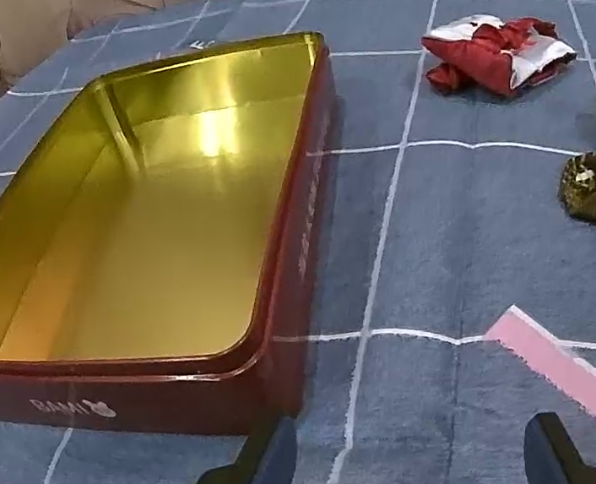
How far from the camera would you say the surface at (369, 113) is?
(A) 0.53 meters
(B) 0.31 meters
B
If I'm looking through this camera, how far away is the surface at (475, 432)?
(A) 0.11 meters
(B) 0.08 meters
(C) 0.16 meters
C
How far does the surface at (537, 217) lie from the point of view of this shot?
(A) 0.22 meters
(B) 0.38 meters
A
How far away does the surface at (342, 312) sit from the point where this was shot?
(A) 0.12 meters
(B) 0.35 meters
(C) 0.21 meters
C
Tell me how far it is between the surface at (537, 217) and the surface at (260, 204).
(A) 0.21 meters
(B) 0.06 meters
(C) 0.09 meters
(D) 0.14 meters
D
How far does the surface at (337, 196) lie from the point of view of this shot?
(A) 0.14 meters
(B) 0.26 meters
B
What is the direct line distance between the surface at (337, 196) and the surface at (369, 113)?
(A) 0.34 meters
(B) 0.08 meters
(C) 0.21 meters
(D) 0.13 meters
B
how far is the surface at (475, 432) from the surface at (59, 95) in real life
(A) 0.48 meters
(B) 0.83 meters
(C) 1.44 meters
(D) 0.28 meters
A
